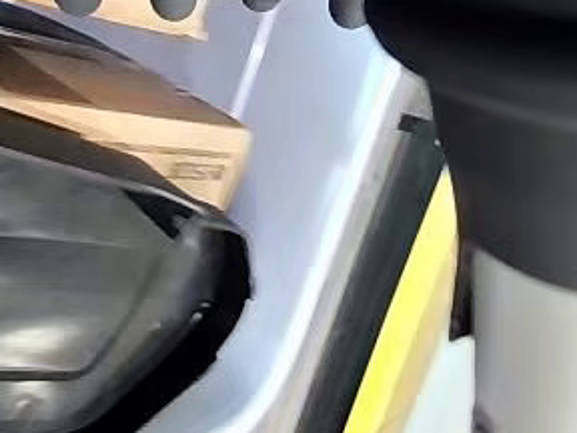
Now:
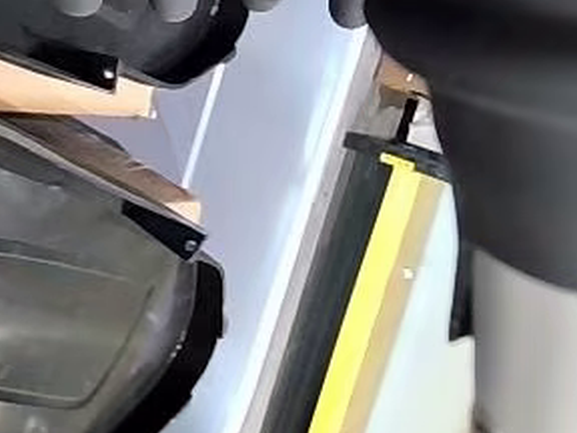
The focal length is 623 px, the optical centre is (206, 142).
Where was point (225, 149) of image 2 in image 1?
[279, 81]
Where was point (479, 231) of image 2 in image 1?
on the gripper
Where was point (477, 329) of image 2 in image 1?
on the gripper
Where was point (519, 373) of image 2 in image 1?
on the gripper
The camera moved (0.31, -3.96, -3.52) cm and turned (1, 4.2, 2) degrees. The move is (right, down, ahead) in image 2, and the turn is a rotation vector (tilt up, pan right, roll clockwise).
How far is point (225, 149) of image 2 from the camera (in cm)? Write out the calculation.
Match in image 1: (279, 81)
Lens distortion: small
Without the rotation = (279, 81) rotated by (-1, -4.2, -2) degrees = (231, 91)
Disparity in y = 91 - 149 = -58 px
Pixels from centre = 91 - 142 = -51 px
Depth = (focal length * move down - pixels from centre * move ahead) / disparity = (623 * (-3.96) - (-51) * (-3.52)) / (-58) = (-2467.08 - 179.52) / (-58) = -2646.6 / (-58) = 45.6 cm
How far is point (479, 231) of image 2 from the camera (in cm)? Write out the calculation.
Match in image 1: it moves with the camera, so can't triangulate
Depth ~ 6.5 cm
